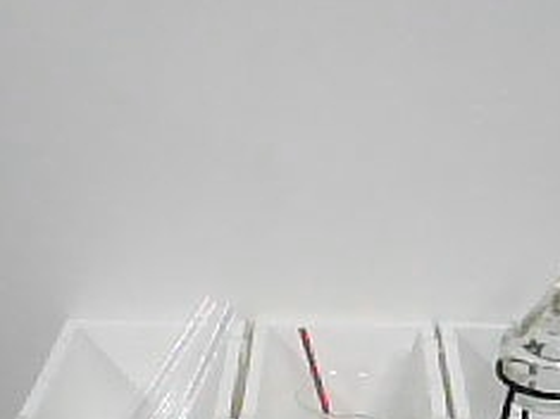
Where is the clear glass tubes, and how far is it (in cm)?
(172, 408), 99.8 cm
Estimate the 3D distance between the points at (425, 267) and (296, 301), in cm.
11.4
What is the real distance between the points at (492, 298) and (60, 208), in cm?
36.8
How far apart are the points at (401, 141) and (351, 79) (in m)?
0.06
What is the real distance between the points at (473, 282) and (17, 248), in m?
0.38
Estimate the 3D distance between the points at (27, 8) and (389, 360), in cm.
40.8
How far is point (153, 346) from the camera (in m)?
1.00
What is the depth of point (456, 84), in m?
0.93
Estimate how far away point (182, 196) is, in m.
0.96
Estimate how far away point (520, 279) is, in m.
0.99
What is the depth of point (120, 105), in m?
0.93
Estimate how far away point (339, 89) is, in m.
0.93
